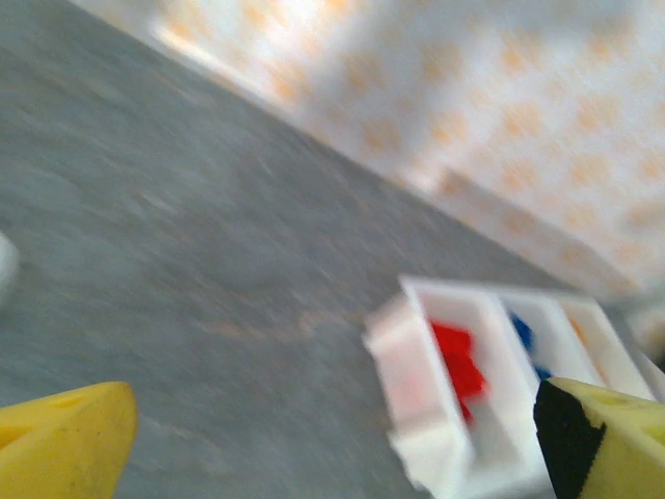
Range to the bins located at (426, 438)? I need it in centimetres.
=> Approx. 32.3 cm
Estimate how far from the lens point (424, 421) is. I need it in centimetres.
=> Approx. 33.0 cm
dist the bins located at (426, 438) to point (424, 421)? I need it in centimetres.
=> Approx. 1.3 cm
How far do you reckon point (490, 258) is from point (160, 192)? I need it in centimetres.
=> Approx. 48.6 cm
What is the distance between point (25, 243) and point (428, 126), measured point to point? I need it in centimetres.
=> Approx. 47.6 cm
Depth of point (293, 412) from the viewer? I need it in centimetres.
=> Approx. 32.3 cm
For point (25, 243) and point (160, 192), which is farther from the camera?
=> Point (160, 192)
Please report the distance between the lens and point (292, 109). I need it in centimetres.
=> Approx. 54.9 cm
